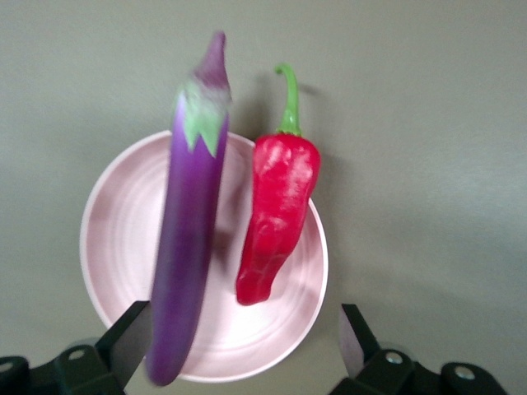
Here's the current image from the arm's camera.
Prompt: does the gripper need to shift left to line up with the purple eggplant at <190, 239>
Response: yes

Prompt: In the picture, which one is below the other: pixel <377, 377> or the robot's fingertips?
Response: pixel <377, 377>

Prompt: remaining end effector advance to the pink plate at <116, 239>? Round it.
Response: 4in

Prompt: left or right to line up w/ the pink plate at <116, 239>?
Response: left

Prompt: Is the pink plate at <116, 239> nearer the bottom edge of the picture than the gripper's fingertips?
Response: no

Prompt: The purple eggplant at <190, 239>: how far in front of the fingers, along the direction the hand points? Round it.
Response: 2in

